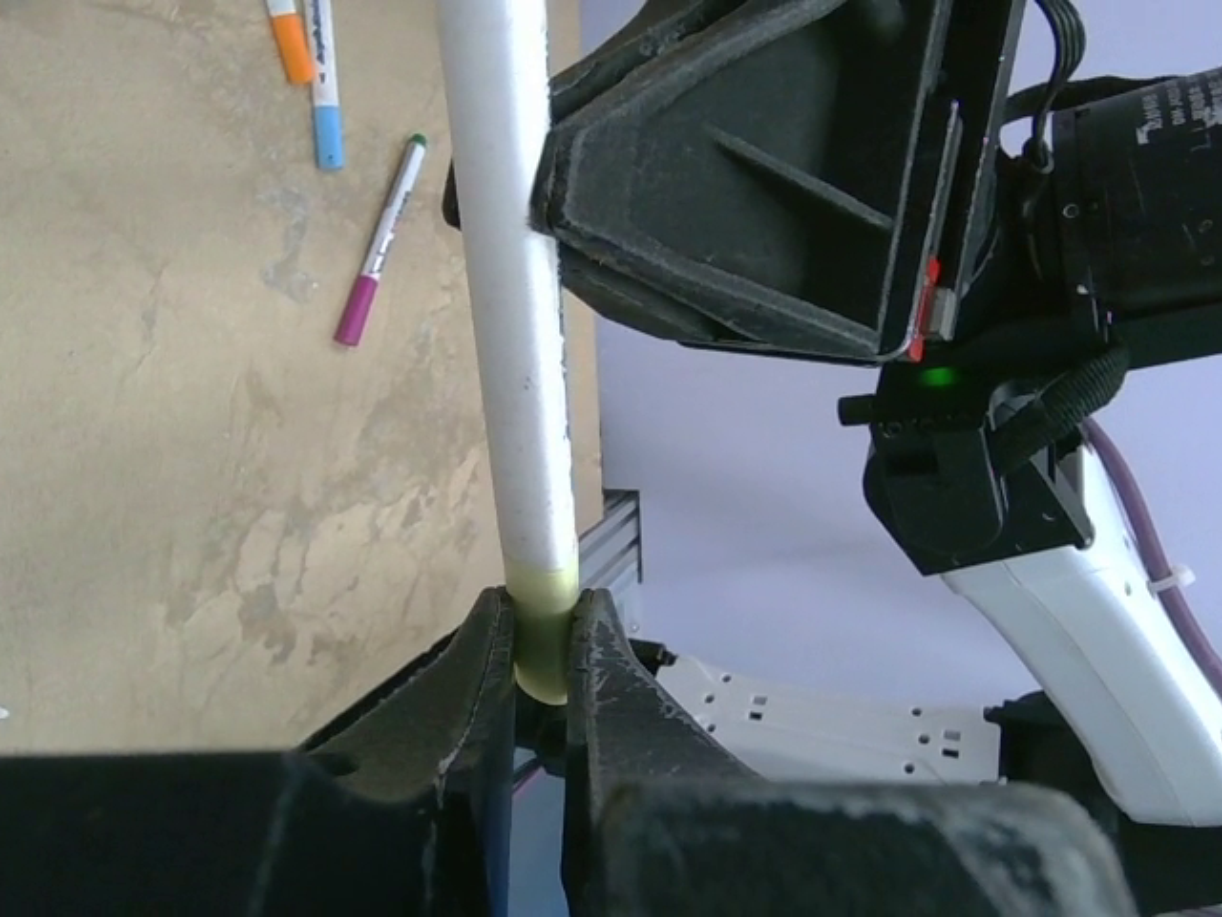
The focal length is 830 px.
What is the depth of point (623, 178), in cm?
11.2
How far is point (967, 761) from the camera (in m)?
0.423
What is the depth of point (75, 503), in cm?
32.6
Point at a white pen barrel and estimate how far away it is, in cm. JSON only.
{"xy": [522, 256], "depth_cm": 11.1}
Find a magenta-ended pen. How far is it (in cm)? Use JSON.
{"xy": [363, 287], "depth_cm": 45.6}
